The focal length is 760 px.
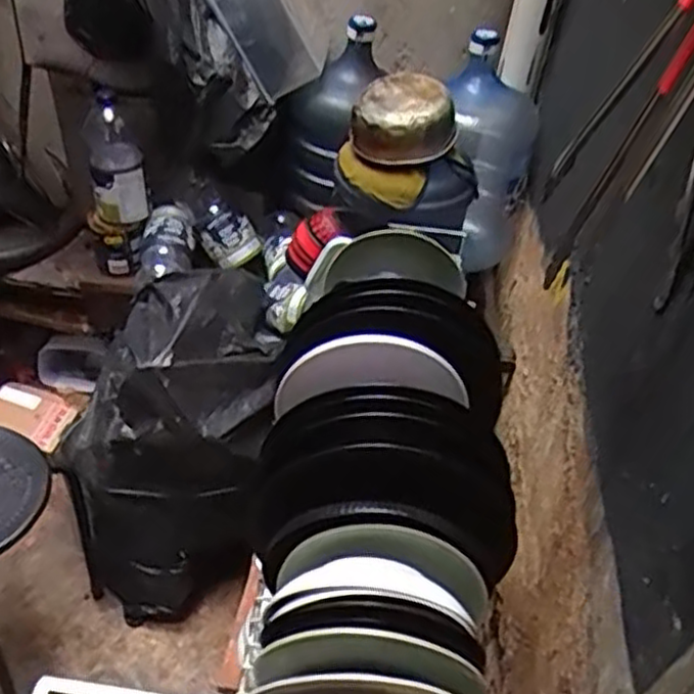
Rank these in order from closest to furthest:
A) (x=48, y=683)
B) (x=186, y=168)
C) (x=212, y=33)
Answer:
(x=48, y=683)
(x=212, y=33)
(x=186, y=168)

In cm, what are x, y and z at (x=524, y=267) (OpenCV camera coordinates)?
(35.6, -16.0, 152.1)

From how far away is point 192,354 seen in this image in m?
1.25

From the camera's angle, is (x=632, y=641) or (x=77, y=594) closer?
(x=632, y=641)

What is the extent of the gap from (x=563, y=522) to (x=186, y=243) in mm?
948

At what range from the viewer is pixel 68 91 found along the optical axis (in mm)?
1493

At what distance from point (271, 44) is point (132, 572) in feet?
3.39

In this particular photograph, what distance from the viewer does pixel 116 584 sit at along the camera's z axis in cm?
142.5

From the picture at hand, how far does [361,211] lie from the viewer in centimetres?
131.2

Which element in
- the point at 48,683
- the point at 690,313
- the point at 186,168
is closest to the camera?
the point at 48,683

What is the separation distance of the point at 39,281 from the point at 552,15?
116.4 centimetres

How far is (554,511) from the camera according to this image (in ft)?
3.60

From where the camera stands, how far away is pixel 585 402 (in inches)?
40.30

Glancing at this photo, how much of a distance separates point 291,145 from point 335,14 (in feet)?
0.93

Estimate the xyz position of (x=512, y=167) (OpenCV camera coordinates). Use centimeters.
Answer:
(34.0, -37.0, 156.0)

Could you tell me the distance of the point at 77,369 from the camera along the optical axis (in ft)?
6.12

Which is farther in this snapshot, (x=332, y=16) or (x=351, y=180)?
(x=332, y=16)

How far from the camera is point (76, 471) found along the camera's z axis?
1305mm

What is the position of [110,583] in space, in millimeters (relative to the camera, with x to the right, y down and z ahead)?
(-449, 448, 1435)

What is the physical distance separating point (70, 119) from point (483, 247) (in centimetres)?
90.5

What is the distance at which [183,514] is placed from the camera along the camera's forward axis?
1.28m

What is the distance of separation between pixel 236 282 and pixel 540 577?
720mm

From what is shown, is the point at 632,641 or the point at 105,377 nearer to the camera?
the point at 632,641
